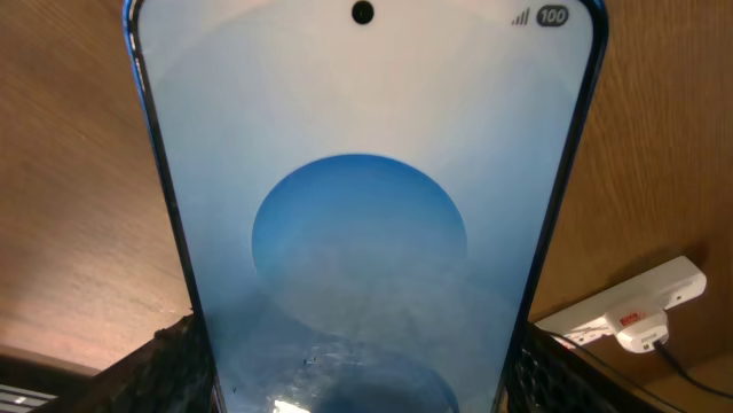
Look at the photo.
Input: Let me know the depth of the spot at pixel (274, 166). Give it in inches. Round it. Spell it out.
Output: three inches
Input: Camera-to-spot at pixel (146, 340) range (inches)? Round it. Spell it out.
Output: thirteen inches
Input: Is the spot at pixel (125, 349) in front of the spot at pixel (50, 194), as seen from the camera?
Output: no
